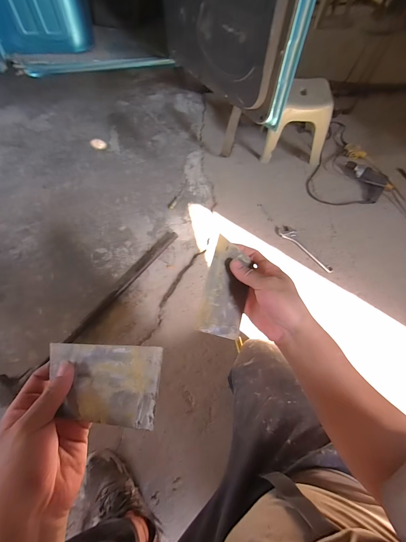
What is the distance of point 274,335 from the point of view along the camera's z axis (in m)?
0.330

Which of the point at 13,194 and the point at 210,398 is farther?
the point at 13,194

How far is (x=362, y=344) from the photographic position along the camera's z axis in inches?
39.97

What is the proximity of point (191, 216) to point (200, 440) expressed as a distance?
90.9 centimetres

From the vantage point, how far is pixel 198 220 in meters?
1.195

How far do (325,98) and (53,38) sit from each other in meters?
1.272

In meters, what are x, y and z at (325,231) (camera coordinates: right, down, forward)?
(0.578, -0.186, 1.164)

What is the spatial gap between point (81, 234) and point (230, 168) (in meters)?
0.864

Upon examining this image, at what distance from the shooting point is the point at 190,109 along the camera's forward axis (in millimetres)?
1659

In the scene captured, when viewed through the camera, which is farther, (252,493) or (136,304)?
(136,304)

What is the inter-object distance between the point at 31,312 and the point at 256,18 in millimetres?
1180

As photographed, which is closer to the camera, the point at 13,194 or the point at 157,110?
the point at 13,194

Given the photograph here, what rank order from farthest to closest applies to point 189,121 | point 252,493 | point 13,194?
point 189,121 → point 13,194 → point 252,493

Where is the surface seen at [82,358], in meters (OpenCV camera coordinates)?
(-0.135, 0.099, 0.276)

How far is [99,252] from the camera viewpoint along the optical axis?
1.098 m

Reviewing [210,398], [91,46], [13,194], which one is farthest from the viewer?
[13,194]

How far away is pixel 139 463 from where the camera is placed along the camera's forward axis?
28.55 inches

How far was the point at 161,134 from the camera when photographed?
1.534m

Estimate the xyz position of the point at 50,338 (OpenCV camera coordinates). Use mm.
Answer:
(-562, 248, 906)

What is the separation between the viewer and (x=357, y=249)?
3.573 feet

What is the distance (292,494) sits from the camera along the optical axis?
14.48 inches

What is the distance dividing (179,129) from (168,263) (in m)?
0.990

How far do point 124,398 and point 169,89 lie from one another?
2.128 meters
